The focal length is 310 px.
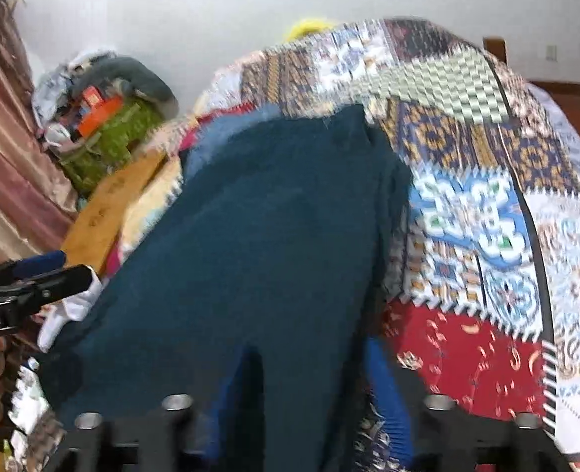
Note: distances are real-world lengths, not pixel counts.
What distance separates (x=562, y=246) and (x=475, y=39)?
4.951 feet

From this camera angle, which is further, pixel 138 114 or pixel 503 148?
pixel 138 114

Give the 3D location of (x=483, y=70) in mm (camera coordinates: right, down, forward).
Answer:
(319, -293, 395)

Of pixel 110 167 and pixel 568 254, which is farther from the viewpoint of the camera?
pixel 110 167

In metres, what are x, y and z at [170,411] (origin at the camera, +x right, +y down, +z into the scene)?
(-0.032, 0.045, 0.067)

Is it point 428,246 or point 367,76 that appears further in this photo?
point 367,76

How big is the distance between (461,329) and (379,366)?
12.1cm

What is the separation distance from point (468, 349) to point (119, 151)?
1684 millimetres

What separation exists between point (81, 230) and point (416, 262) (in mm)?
898

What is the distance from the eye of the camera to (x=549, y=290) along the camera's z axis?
0.189 meters

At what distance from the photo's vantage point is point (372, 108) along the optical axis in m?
0.386

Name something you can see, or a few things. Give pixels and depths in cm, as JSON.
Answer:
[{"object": "green bag", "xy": [110, 142], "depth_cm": 136.3}]

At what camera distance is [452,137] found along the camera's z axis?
14.06 inches

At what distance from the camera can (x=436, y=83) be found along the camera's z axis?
448 millimetres

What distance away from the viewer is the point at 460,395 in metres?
0.138

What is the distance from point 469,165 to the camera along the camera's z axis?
32.6 centimetres

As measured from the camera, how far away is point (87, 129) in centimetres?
129.4

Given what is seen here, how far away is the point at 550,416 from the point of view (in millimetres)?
128
